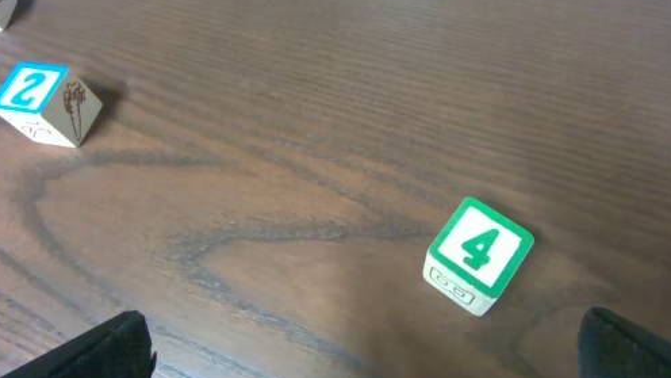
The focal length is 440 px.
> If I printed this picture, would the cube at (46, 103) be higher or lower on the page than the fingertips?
In the picture, the cube at (46, 103) appears higher than the fingertips.
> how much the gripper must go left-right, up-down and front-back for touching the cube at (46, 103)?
From the current fingertip position, the cube at (46, 103) is reached by moving 14.8 centimetres to the left, 2.0 centimetres up and 13.0 centimetres forward.
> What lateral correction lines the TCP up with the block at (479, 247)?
The lateral move that lines the hand up with the block at (479, 247) is 4.4 centimetres to the right.
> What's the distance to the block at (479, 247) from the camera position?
From where the picture was taken, the block at (479, 247) is about 16.0 centimetres away.
